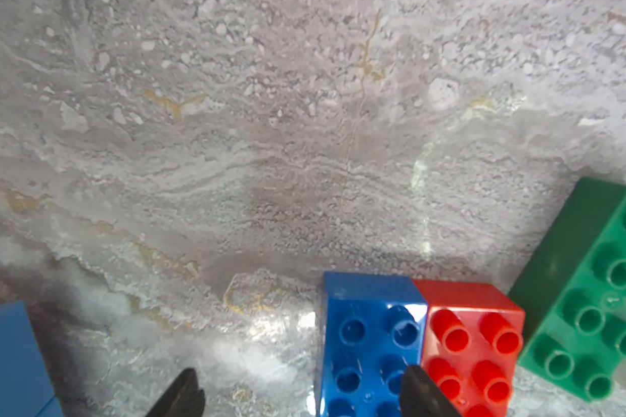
Is the small dark-blue plastic brick seen at 368,360's center x pixel coordinate greater than the red plastic brick seen at 472,347's?
Answer: No
Turning the picture a quarter turn clockwise, is the red plastic brick seen at 472,347 then below or above the small dark-blue plastic brick seen at 368,360?
Answer: Below
